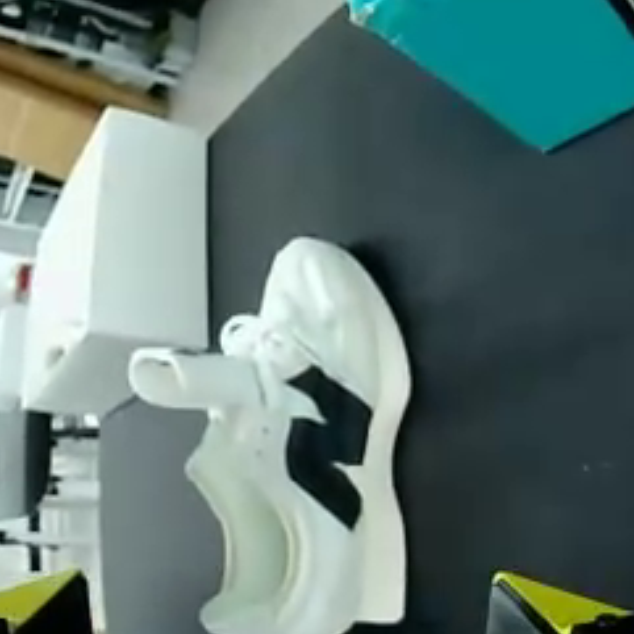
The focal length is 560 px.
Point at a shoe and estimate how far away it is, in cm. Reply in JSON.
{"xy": [303, 390], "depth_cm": 34.9}
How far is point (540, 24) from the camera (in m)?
0.196
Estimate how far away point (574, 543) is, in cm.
25.9
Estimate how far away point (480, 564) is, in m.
0.306
